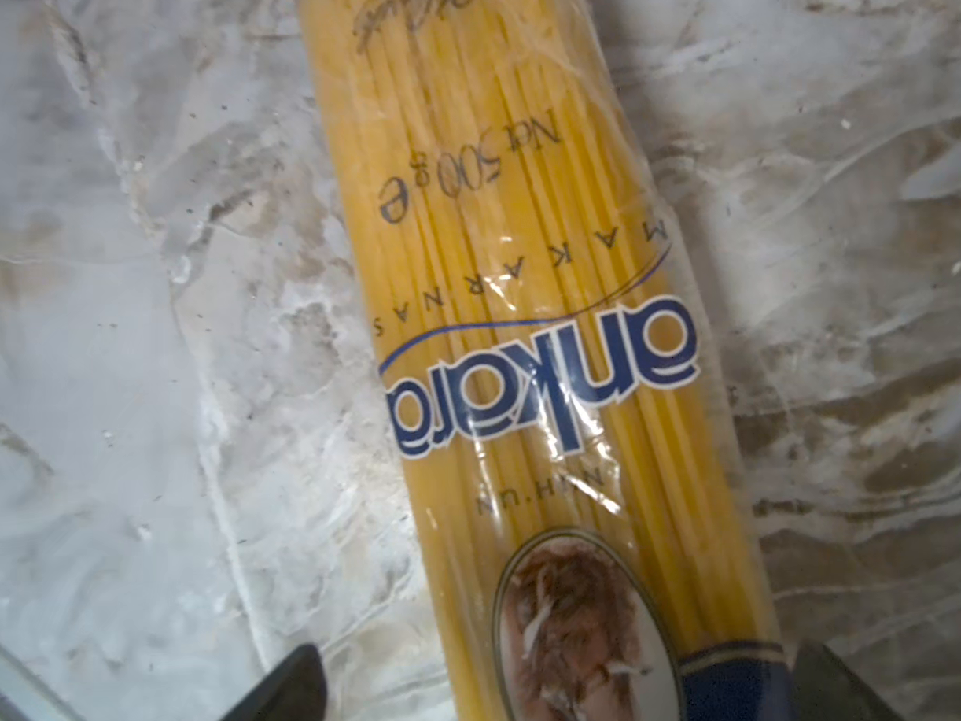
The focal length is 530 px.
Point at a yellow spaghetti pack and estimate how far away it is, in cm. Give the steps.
Pixel: (563, 430)
Edges: (391, 418), (710, 346)
Apparent size = √((710 - 391)² + (418 - 346)²) = 327 px
True size ≈ 7.5 cm
Depth = focal length × true size / apparent size = 530 × 7.5 / 327 = 12.2 cm
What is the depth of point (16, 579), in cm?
17.6
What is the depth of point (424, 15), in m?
0.117
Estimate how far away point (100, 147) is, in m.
0.170
